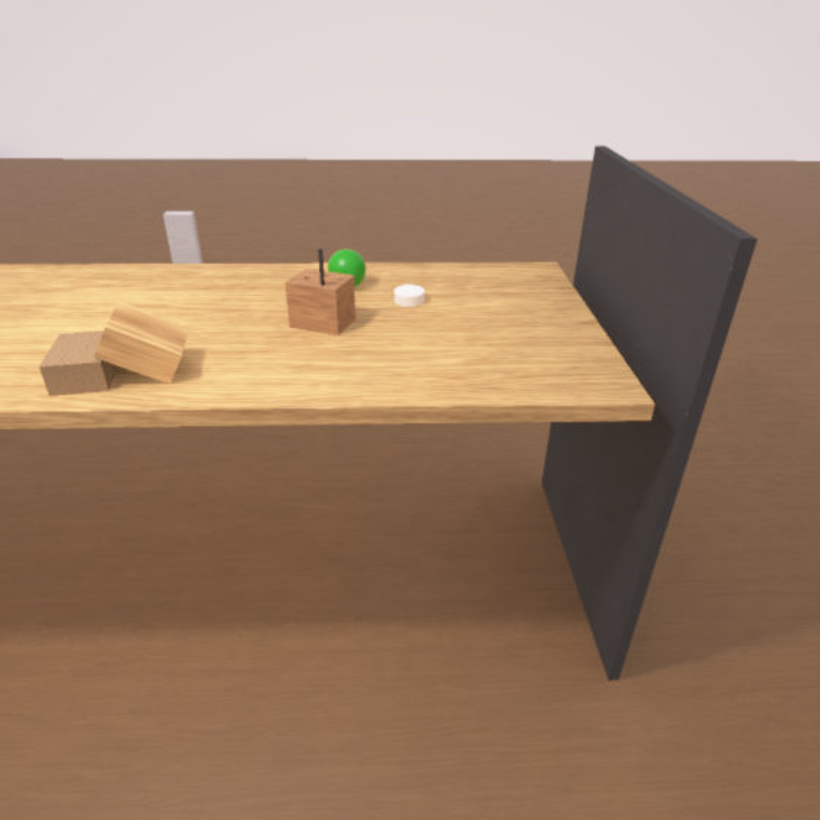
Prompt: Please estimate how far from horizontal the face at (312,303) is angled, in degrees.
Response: 90

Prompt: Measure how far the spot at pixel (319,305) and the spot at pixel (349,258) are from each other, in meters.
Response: 0.181

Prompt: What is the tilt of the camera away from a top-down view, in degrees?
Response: 57

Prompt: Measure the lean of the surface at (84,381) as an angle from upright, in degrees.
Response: 0

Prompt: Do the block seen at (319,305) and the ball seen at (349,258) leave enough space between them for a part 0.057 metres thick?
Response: Yes.

